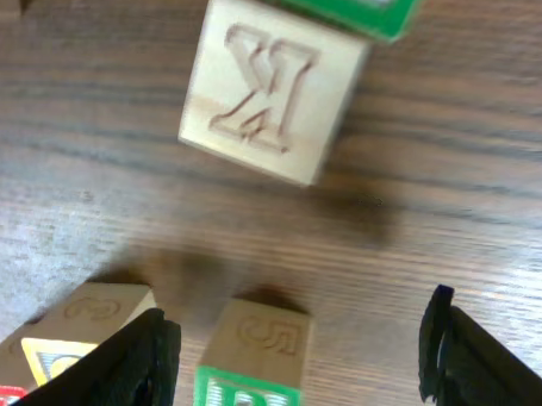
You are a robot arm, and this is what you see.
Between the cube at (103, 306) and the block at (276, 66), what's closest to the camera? The closer one is the block.
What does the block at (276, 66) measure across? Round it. About 3 centimetres, judging by the image.
